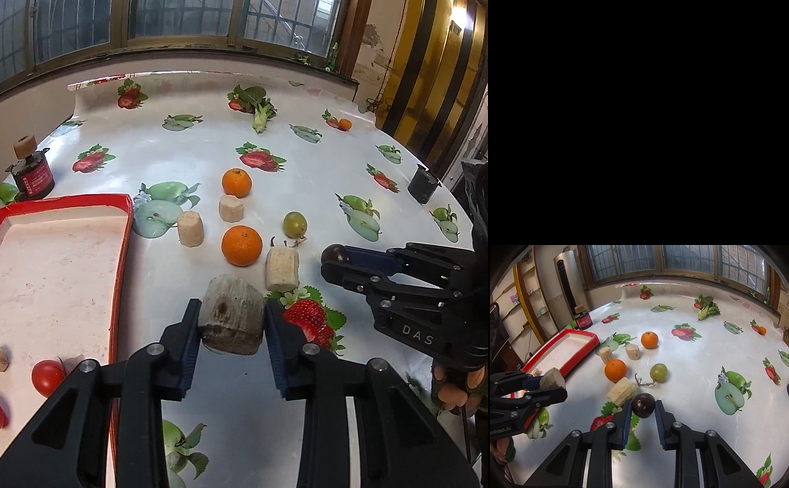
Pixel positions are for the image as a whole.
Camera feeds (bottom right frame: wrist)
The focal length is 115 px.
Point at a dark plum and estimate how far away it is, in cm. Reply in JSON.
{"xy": [643, 406], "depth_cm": 11.2}
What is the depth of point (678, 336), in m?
0.250
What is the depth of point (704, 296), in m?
0.352
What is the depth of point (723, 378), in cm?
16.2
